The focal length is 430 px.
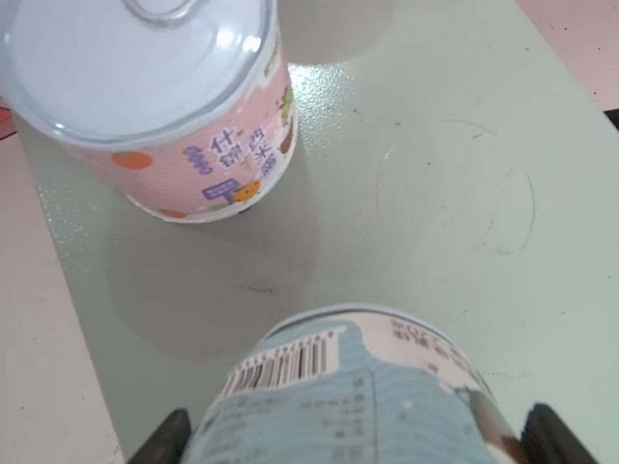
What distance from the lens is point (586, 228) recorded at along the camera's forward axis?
15.2 cm

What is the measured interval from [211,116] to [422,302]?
0.306ft

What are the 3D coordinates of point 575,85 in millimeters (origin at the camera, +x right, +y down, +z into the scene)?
(111, -57, 165)

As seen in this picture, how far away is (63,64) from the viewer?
114 mm

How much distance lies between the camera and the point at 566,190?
156mm

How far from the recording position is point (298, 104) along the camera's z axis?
6.88 inches

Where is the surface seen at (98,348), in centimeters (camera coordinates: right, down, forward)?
(-7.2, 3.7, 15.9)

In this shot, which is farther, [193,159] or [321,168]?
[321,168]

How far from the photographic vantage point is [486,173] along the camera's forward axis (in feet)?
0.528

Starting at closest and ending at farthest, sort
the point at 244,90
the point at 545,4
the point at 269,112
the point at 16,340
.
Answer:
1. the point at 244,90
2. the point at 269,112
3. the point at 16,340
4. the point at 545,4

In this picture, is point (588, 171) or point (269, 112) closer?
point (269, 112)

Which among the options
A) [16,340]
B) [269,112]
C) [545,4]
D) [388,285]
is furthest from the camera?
[545,4]

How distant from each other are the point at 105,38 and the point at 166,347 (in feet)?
0.309

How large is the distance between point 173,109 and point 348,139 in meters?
0.078

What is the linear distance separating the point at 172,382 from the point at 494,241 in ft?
0.400

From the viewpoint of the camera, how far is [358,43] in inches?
7.05

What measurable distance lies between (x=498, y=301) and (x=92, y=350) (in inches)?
5.61

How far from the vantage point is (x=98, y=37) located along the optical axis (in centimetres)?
11.6

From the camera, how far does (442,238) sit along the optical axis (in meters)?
0.157

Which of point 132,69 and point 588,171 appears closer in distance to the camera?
point 132,69

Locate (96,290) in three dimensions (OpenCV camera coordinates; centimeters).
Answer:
(-7.5, 1.9, 16.4)

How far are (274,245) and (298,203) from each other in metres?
0.017

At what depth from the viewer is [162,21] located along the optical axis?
4.56 inches
